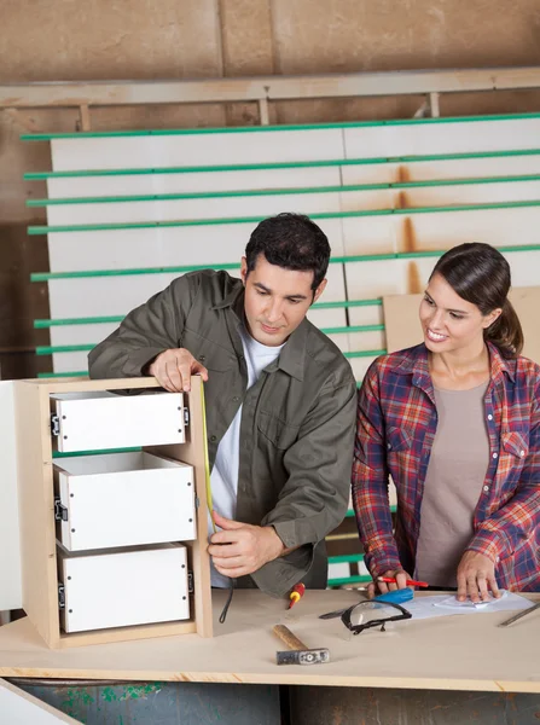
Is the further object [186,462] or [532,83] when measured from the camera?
[532,83]

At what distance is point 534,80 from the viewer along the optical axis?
429 centimetres

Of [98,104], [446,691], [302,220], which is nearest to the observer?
[446,691]

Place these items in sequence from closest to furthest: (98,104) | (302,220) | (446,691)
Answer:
(446,691), (302,220), (98,104)

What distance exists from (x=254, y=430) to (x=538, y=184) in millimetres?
2629

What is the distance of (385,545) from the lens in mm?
2225

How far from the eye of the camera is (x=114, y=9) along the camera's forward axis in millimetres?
4422

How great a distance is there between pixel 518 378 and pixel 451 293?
0.27 m

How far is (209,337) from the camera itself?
7.30 ft

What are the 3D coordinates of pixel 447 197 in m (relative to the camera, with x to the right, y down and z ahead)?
(0.79, -0.73, 4.25)

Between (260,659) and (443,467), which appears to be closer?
(260,659)

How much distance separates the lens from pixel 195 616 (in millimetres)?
1921

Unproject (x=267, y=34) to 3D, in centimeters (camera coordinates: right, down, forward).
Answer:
(-1, -155, 452)

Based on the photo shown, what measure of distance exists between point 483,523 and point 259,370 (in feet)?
2.02

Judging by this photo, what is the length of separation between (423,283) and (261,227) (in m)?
2.23

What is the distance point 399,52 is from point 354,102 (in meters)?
0.34

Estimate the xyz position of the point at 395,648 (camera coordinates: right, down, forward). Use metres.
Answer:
(0.23, 0.53, 1.77)

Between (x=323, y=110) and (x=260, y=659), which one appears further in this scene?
(x=323, y=110)

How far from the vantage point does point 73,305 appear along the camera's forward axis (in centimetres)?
402

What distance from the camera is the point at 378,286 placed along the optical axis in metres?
4.19

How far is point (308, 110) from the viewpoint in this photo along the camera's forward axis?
177 inches

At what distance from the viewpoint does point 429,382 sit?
7.40ft

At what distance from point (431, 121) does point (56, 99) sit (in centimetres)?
163
